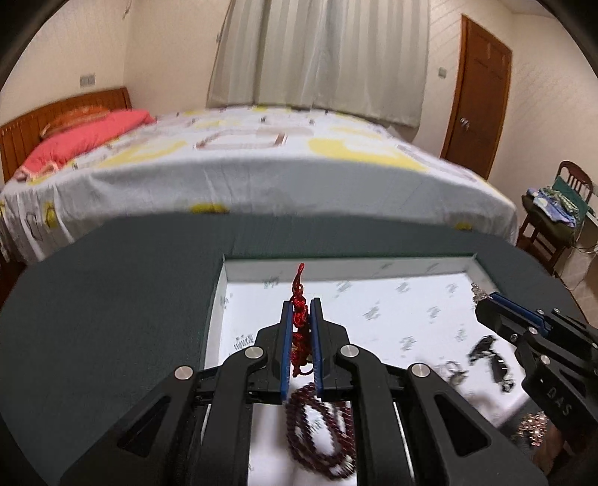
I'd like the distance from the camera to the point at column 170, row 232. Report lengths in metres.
Roughly 0.322 meters
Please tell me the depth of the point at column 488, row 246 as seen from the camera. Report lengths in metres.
Roughly 0.387 meters
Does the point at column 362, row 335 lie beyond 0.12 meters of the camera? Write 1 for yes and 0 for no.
1
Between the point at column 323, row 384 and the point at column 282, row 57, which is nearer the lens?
The point at column 323, row 384
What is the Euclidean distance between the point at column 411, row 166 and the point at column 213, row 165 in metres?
Roughly 0.397 meters
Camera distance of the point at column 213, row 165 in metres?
Roughly 0.379 meters
